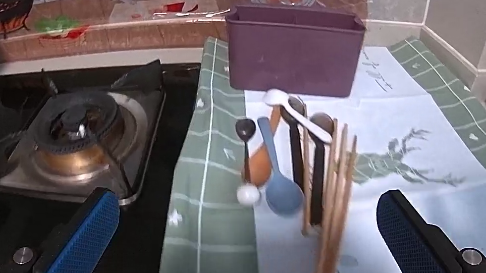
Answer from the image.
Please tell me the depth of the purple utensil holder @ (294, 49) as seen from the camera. around 0.397 m
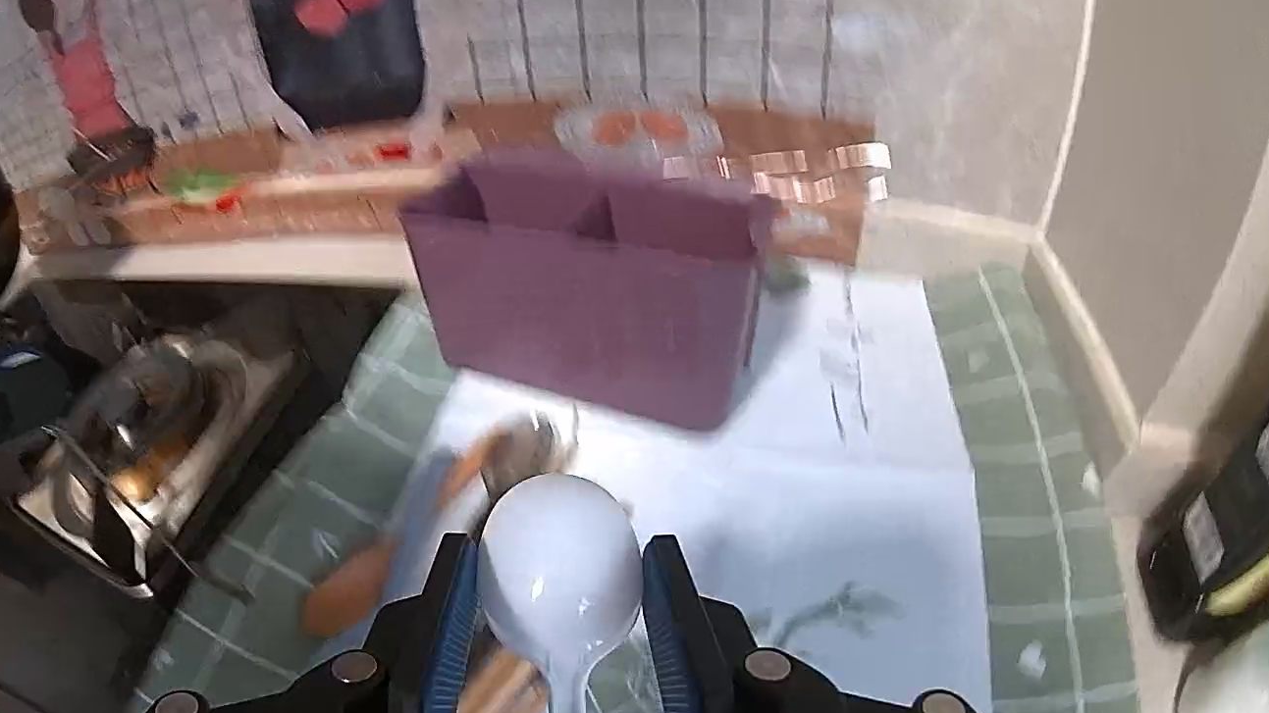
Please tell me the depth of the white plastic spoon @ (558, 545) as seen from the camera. around 0.117 m
